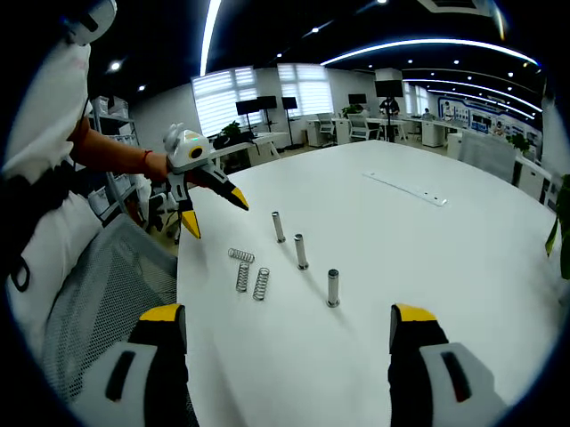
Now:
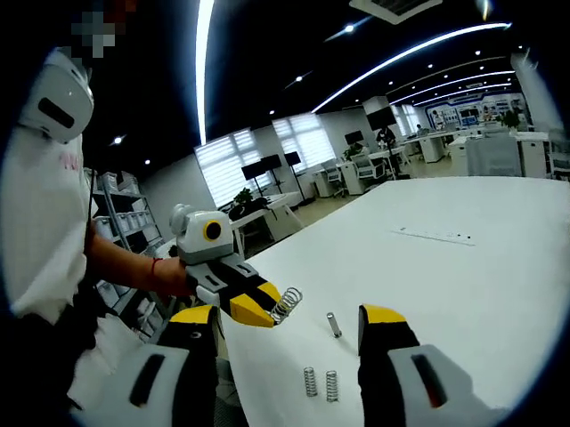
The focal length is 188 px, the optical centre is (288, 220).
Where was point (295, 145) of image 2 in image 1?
[295, 91]
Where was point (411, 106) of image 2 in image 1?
[425, 90]
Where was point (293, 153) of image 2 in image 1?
[291, 98]
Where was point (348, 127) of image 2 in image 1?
[354, 88]
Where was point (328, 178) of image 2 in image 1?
[320, 129]
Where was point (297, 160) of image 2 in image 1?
[294, 106]
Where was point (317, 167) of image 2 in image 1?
[312, 117]
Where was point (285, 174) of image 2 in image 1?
[278, 116]
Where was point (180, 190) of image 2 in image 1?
[170, 116]
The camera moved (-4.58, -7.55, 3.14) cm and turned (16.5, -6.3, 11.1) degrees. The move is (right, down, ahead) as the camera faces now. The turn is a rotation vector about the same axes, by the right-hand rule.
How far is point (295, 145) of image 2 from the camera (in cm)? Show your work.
Match in image 1: (295, 91)
Lens distortion: too large to triangulate
Estimated depth ≈ 506.8 cm
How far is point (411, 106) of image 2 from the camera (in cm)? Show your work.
Match in image 1: (425, 90)
Lens distortion: too large to triangulate
Estimated depth ≈ 531.5 cm
